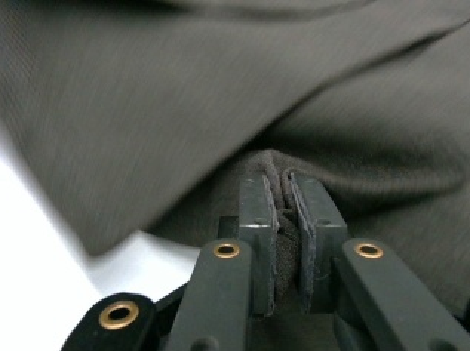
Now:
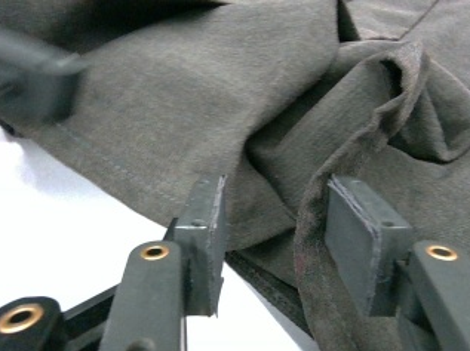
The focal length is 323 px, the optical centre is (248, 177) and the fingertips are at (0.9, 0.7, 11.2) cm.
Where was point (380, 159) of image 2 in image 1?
[437, 169]
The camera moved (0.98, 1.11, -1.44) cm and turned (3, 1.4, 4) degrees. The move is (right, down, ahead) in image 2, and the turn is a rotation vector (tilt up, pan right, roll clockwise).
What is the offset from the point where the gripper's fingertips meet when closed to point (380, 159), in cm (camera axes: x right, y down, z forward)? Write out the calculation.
In image 1: (437, 169)
Lens distortion: small
With the camera's turn undone = (437, 169) rotated by (-3, -1.4, -4) degrees = (426, 173)
Shift in x = 426 - 380 = 46 px
Pixels from centre = 426 - 248 = 178 px
Depth = (focal length * move right - pixels from centre * move ahead) / shift = (323 * 0.98 - 178 * (-1.44)) / 46 = (316.54 - (-256.32)) / 46 = 572.86 / 46 = 12.5 cm
Right of the camera = (x - centre x) * depth / focal length = (380 - 248) * 12.5 / 323 = 5.1 cm
Down from the camera = (y - centre y) * depth / focal length = (159 - 177) * 12.5 / 323 = -0.7 cm
Offset = (right, down, depth) - fingertips = (5.1, -0.7, 12.5) - (0.9, 0.7, 11.2) = (4.2, -1.4, 1.3) cm
Between the fingers? no
